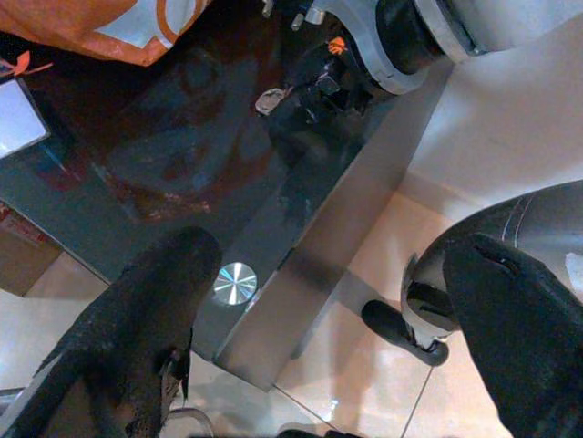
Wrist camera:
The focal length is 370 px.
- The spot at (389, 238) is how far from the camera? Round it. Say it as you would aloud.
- Eighty-four centimetres.
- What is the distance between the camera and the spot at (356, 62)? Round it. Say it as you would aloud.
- Twenty-one centimetres.
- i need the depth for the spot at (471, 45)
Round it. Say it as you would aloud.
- Eighteen centimetres.
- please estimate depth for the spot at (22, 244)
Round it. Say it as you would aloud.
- Seventy-six centimetres.
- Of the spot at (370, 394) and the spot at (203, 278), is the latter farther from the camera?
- No.
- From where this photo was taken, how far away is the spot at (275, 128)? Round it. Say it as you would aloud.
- Twenty-eight centimetres.
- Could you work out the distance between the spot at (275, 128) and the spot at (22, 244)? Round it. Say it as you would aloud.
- Seventy-four centimetres.
